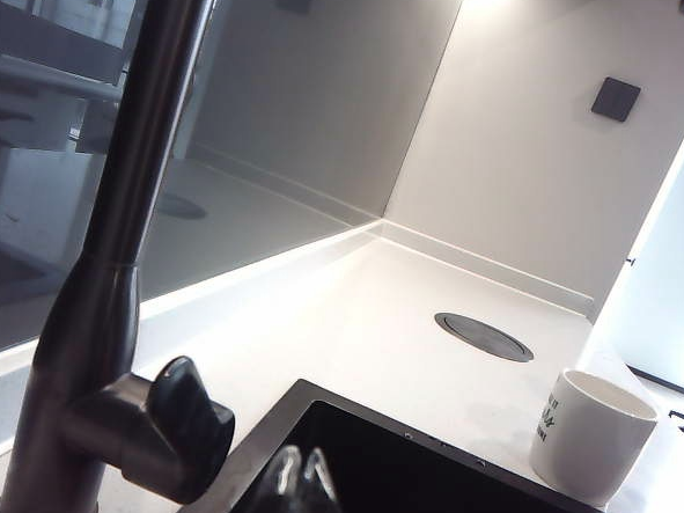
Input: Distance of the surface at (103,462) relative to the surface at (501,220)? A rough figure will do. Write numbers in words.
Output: one thousand three hundred four millimetres
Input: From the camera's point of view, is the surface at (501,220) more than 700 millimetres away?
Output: yes
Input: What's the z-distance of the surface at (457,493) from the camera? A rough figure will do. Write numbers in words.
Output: four hundred thirty-five millimetres
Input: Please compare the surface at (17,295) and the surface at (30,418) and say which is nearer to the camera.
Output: the surface at (30,418)
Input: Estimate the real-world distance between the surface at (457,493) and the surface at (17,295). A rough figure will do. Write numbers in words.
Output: three hundred fifty-six millimetres
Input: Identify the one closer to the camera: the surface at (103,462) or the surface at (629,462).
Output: the surface at (103,462)
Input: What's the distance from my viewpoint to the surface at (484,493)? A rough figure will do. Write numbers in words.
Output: four hundred thirty-three millimetres
